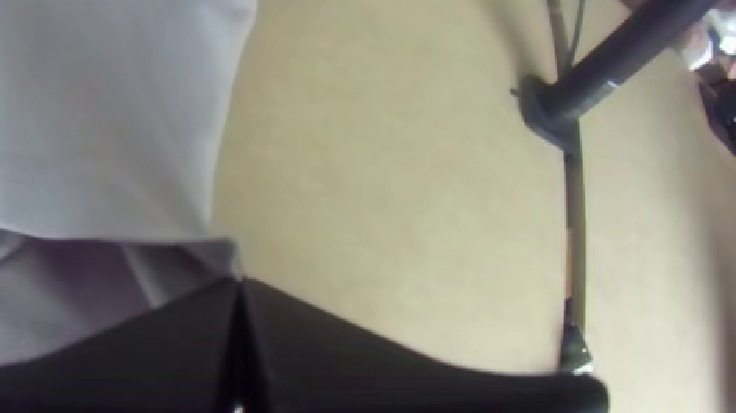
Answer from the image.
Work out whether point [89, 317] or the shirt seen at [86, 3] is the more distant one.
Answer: I'd go with the shirt seen at [86, 3].
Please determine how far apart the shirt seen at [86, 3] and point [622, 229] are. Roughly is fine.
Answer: 35 cm or so.
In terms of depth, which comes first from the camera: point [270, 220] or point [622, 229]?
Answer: The closer one is point [270, 220].
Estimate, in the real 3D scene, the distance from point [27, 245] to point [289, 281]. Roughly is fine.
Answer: Close to 10 cm.
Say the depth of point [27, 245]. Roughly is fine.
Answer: Roughly 17 cm.
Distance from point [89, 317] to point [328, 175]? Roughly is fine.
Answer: Just about 12 cm.
